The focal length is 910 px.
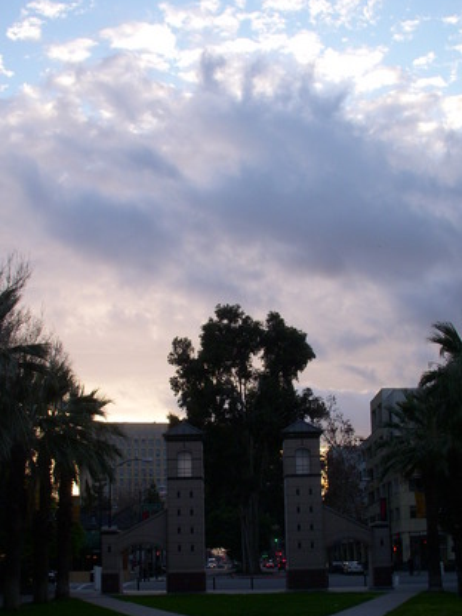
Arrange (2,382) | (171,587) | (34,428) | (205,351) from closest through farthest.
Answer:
1. (2,382)
2. (34,428)
3. (171,587)
4. (205,351)

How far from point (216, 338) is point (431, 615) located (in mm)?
38928

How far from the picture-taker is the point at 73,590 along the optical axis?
56571 millimetres

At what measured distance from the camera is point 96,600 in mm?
40553

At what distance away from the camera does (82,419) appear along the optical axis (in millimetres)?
39746

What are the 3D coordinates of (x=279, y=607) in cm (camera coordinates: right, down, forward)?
(171, 1064, 3187)

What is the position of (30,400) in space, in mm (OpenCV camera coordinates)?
(-7416, 3427, 33671)

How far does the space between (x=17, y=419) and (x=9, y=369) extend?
5.81 feet

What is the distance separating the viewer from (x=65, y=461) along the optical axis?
37.7m

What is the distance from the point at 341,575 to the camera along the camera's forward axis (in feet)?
248

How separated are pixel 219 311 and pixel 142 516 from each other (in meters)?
16.8

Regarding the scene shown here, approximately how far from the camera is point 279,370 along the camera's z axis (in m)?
63.6

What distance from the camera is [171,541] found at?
46326 mm

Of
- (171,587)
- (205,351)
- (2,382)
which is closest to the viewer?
(2,382)

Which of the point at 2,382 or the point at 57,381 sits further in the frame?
the point at 57,381

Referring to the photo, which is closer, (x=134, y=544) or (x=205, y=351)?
(x=134, y=544)

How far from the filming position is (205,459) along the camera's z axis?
61064 mm

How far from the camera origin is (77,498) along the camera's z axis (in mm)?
52096

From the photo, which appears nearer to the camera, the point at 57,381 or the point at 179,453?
the point at 57,381

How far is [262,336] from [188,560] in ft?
70.4

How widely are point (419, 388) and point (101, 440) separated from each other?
15.1m

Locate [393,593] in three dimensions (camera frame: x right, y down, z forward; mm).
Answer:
(7471, 13129, 41354)

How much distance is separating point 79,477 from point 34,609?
339 inches
